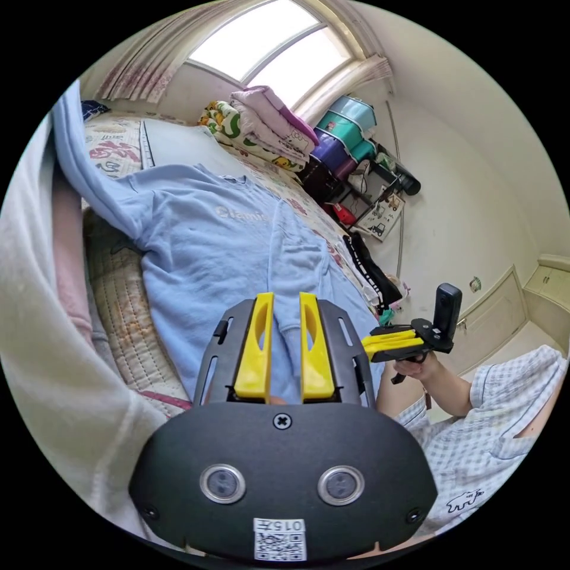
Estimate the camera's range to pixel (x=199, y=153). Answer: ~528 millimeters
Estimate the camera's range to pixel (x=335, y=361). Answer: ~72 millimeters
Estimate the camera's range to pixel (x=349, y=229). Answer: ~2175 millimeters
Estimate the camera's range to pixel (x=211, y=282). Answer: ~233 millimeters
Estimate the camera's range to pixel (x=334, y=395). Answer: ~61 millimeters
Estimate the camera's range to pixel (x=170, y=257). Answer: ~217 millimeters
